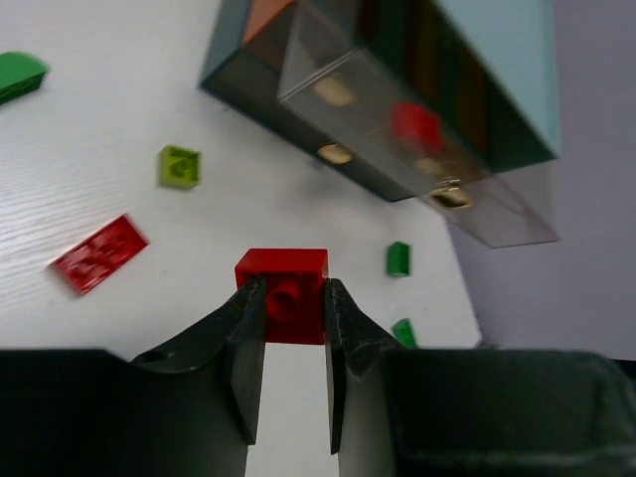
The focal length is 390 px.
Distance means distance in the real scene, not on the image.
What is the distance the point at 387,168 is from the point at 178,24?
0.880 feet

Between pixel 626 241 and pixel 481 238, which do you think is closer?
pixel 481 238

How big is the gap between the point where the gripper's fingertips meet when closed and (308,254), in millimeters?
13

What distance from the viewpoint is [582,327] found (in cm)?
67.6

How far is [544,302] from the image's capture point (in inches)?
27.73

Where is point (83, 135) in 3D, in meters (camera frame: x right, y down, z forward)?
(-0.188, -0.088, 0.320)

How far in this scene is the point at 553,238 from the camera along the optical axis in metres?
0.39

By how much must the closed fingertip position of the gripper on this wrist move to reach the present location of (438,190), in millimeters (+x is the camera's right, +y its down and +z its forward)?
(110, -59, 169)

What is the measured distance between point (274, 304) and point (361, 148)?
0.20m

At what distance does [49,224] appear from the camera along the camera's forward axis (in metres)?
0.29

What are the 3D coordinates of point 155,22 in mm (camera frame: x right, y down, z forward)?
(-153, -217, 380)

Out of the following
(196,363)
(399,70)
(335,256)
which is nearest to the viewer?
(196,363)

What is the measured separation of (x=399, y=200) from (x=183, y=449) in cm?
56.0

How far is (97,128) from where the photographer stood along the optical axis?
32.9 centimetres

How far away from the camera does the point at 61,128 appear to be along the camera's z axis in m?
0.31

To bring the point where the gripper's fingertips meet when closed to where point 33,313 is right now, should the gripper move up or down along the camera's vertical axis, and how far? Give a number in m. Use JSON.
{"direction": "down", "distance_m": 0.035}

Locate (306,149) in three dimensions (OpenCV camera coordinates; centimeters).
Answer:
(-0.5, -11.7, 49.2)

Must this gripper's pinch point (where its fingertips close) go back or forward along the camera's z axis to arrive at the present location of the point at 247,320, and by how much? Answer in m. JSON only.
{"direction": "back", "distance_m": 0.049}

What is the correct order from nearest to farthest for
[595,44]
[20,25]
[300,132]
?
[20,25]
[300,132]
[595,44]

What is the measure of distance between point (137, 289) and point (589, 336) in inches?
28.83

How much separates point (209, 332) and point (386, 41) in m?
0.35

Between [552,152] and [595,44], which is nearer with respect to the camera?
[552,152]

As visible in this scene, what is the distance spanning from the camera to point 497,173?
18.98 inches

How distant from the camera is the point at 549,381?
1.27 inches

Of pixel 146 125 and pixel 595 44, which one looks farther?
pixel 595 44

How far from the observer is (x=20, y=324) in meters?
0.27

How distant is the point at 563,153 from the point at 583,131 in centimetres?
4.0
